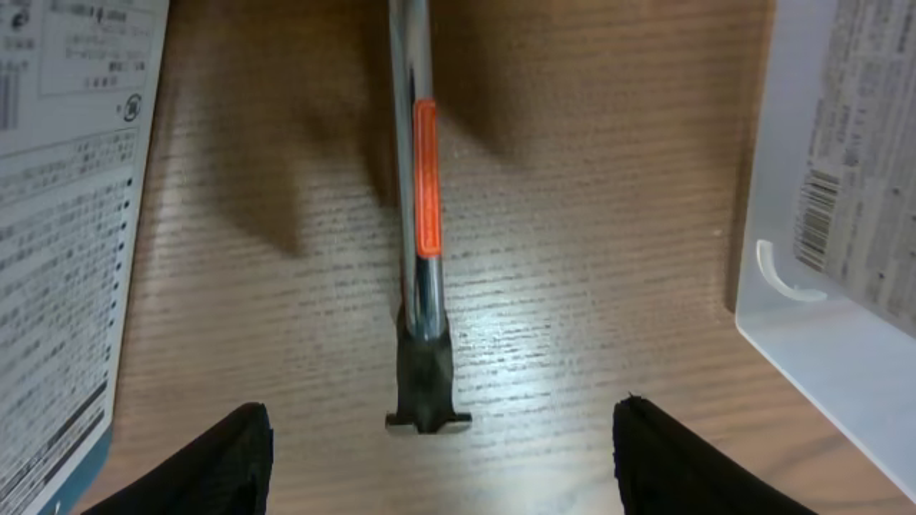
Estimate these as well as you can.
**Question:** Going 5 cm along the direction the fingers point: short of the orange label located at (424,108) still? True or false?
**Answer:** false

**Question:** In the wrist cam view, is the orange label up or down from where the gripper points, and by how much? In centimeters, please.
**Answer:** up by 5.7 cm

